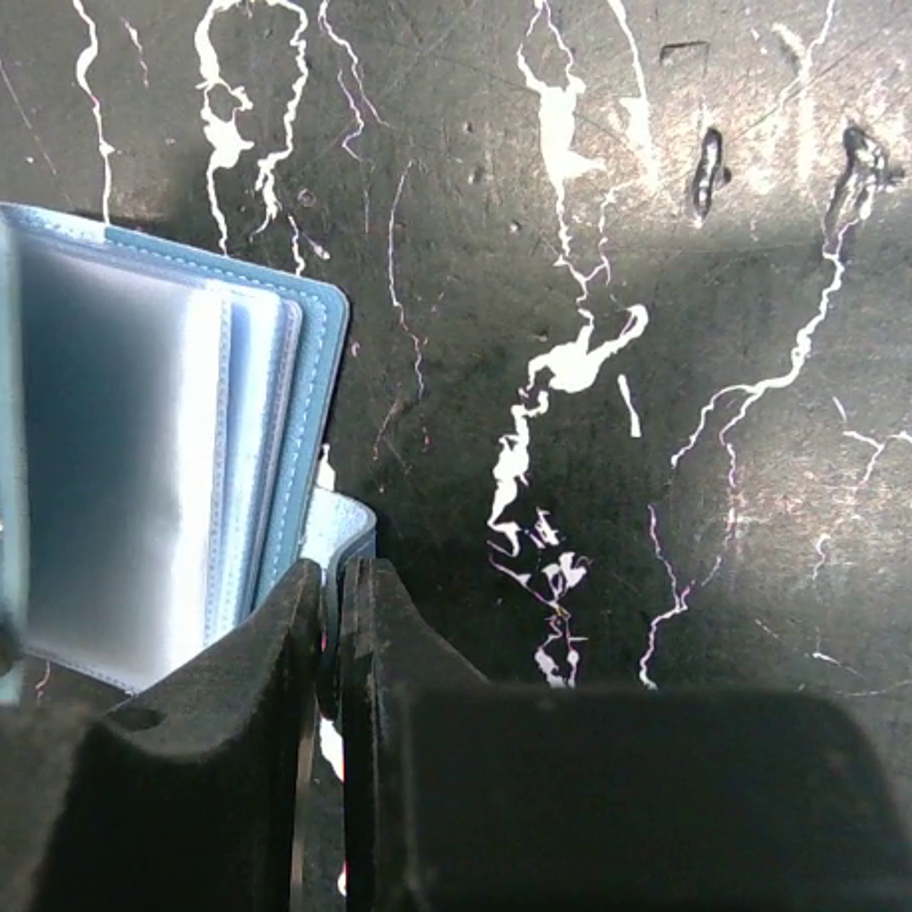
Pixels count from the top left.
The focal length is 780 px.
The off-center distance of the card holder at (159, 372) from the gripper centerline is four centimetres left.
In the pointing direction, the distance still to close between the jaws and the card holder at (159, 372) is four centimetres.
